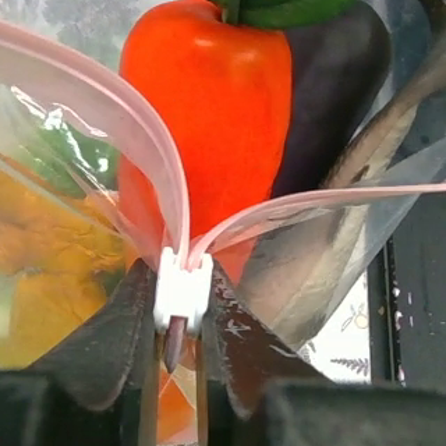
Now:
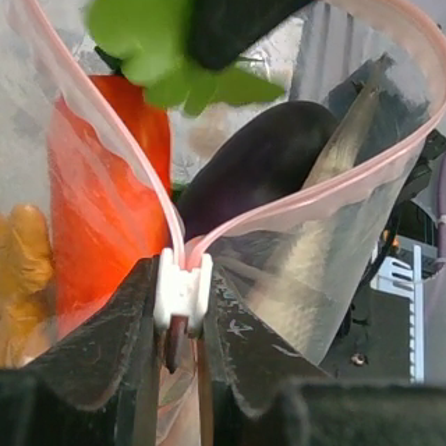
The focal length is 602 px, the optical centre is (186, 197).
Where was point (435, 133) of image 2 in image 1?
out of view
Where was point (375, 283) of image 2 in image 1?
out of view
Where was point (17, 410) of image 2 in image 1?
on the gripper
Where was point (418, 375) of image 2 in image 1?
out of view
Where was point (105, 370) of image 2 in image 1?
on the gripper
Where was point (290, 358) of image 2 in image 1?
on the gripper
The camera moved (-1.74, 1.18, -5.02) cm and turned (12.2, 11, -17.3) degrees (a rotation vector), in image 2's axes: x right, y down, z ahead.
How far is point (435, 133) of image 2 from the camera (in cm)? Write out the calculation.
In image 1: out of view, so can't triangulate
Estimated depth ≈ 39.7 cm
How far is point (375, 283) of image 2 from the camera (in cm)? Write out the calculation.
In image 1: out of view, so can't triangulate
Estimated depth ≈ 49.2 cm
